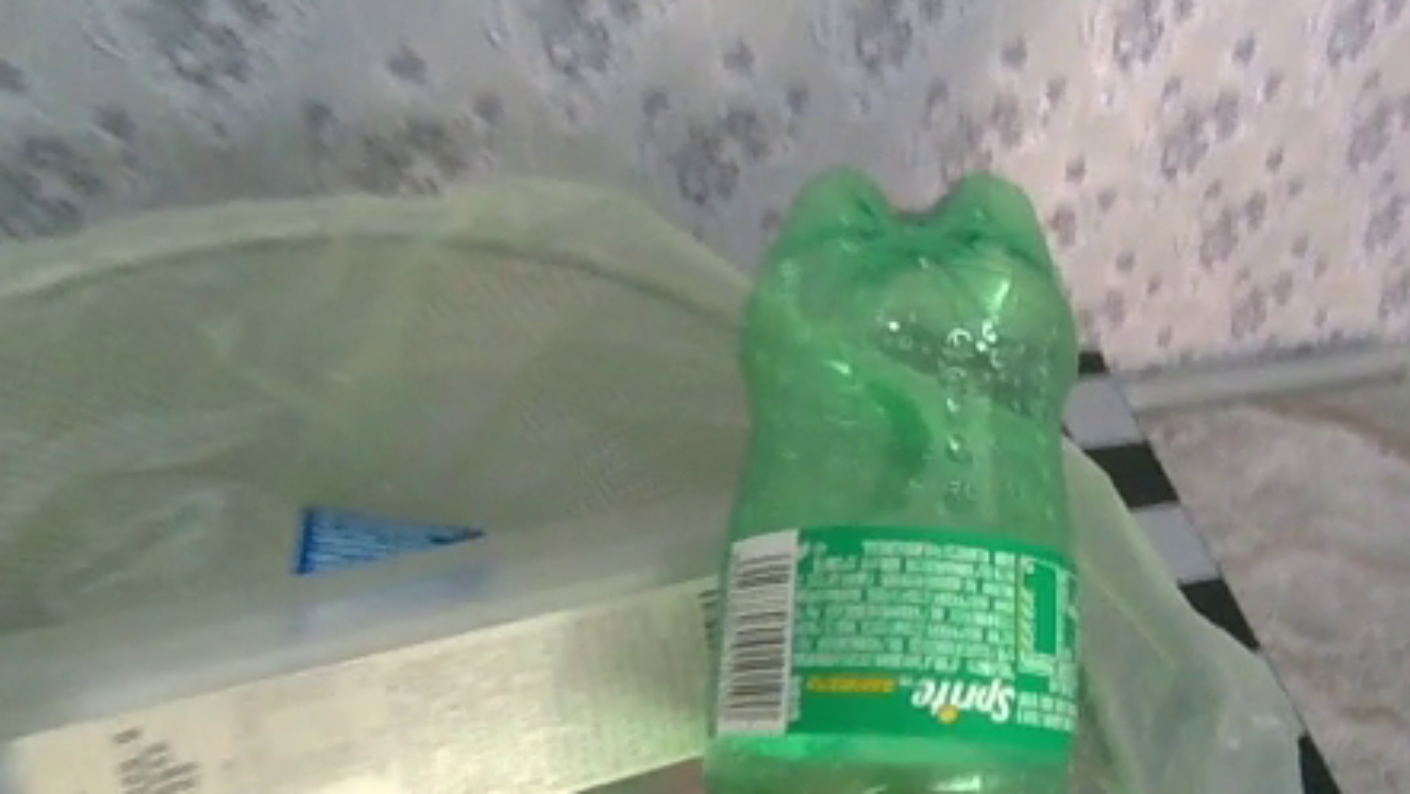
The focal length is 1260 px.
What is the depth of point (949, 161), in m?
0.535
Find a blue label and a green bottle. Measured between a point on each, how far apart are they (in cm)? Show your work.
Blue label: pixel (336, 540), depth ≈ 27.9 cm
Green bottle: pixel (894, 671), depth ≈ 18.5 cm
Difference across the image ≈ 12.0 cm
Depth difference = 27.9 − 18.5 = 9.4 cm
Straight-line distance = √(difference across the image² + depth difference²) = √(12.0² + 9.4²) = 15.2 cm
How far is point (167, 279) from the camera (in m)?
0.253
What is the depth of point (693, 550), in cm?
24.5
